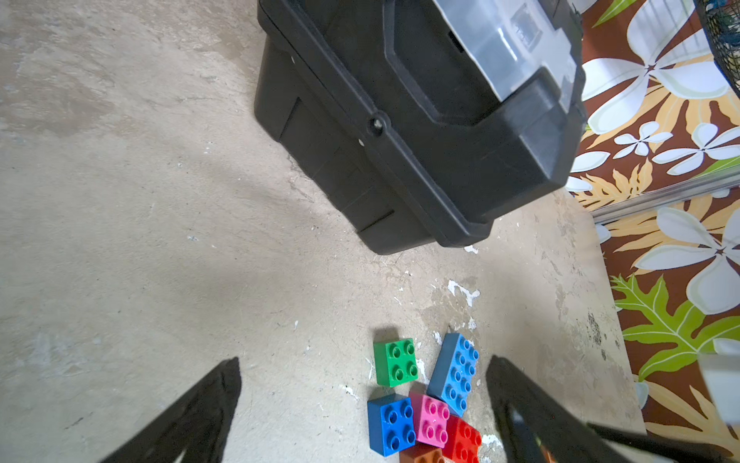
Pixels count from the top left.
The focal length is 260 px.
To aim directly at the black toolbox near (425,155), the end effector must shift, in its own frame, up.
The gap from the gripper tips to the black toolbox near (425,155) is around 117 mm.
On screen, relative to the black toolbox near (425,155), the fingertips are lower.
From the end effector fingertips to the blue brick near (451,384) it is 194 mm.
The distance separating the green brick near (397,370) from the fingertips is 137 mm.
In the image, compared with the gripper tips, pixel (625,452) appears lower.
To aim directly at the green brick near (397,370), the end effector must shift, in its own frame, down.
